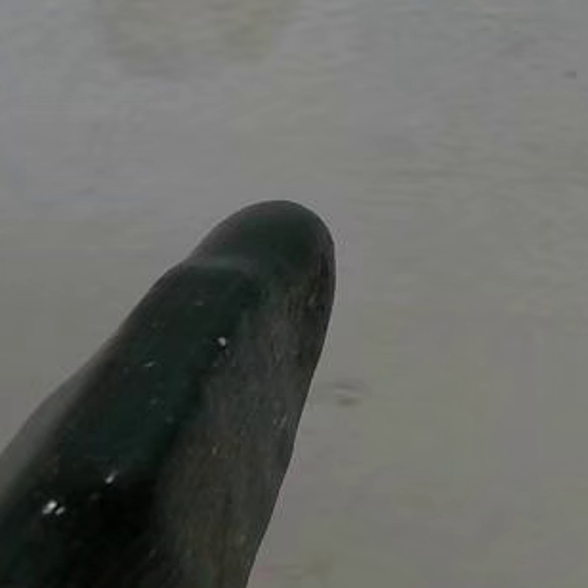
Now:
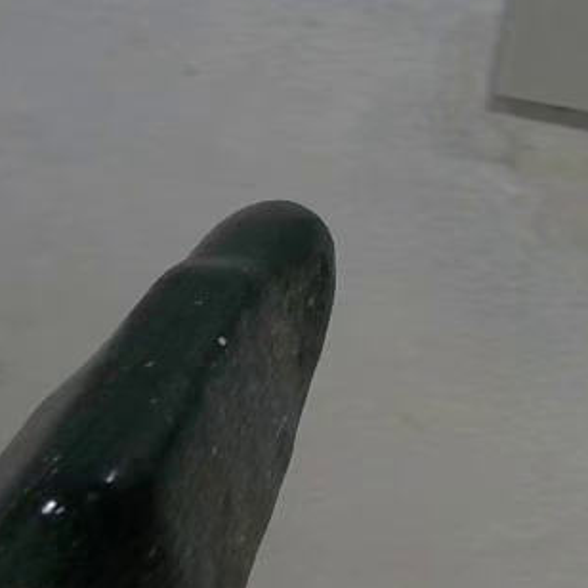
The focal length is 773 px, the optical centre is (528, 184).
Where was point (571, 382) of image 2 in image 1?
out of view
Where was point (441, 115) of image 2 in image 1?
out of view
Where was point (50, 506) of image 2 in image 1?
on the gripper
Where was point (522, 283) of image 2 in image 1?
out of view
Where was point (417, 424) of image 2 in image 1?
out of view
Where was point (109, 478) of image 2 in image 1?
on the gripper
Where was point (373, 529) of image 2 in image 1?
out of view
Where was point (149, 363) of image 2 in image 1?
on the gripper
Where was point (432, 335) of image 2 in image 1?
out of view
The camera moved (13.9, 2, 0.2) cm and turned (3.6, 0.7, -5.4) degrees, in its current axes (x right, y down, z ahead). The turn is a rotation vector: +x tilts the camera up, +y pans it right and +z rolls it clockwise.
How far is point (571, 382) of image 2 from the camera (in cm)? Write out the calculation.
In image 1: out of view, so can't triangulate
Estimated depth ~ 32.1 cm
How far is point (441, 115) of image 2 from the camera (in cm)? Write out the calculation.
In image 1: out of view, so can't triangulate
Estimated depth ~ 28.4 cm
